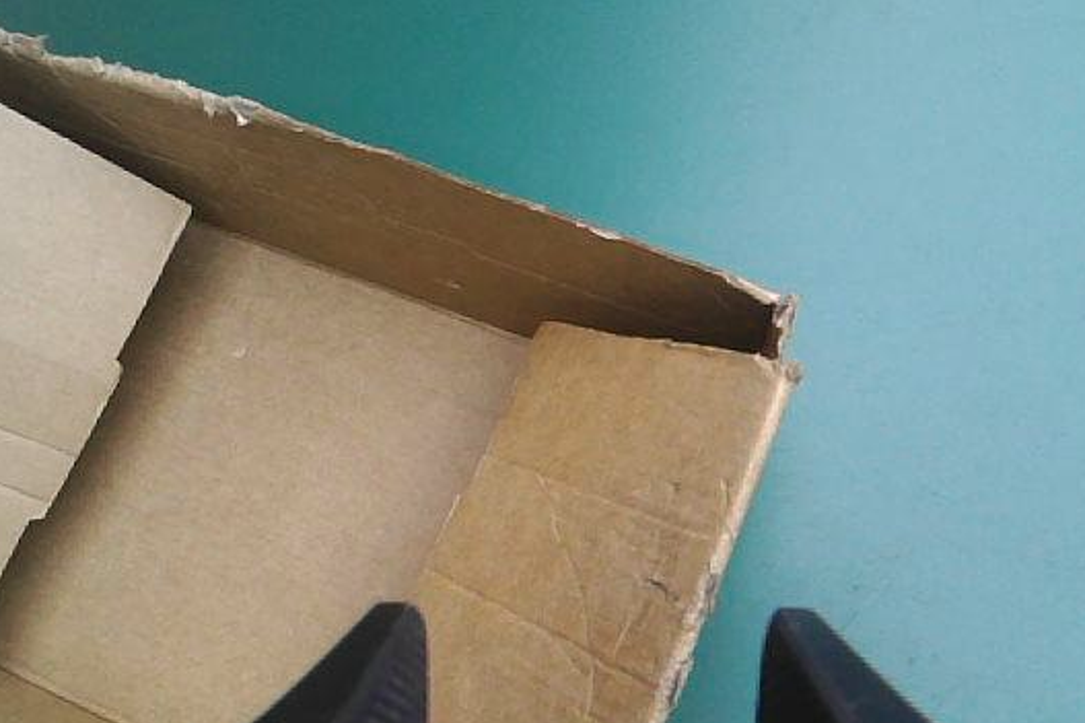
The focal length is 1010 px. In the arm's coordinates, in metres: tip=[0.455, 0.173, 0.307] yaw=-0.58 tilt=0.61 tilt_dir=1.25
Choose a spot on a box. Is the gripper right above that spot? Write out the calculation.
Box: at (334, 437)
Spot straight below the gripper: (692, 658)
Error right in the picture: about -0.118 m
Error up in the picture: about 0.069 m
Picture right, in the arm's axes = (cos(yaw), sin(yaw)) = (cos(-0.58), sin(-0.58)) = (0.836, -0.548)
Picture up, in the arm's axes = (-sin(yaw), cos(yaw)) = (0.548, 0.836)
Move = error right * picture right + error up * picture up = -0.118 * (0.836, -0.548) + 0.069 * (0.548, 0.836) = (-0.061, 0.122) m
Target = tip + move = (0.455, 0.173) + (-0.061, 0.122) = (0.394, 0.295) m
Distance to move = sqrt((-0.061)^2 + 0.122^2) = 0.136 m
Lined up (within 0.02 m)? 0.136 >= 0.02, so no
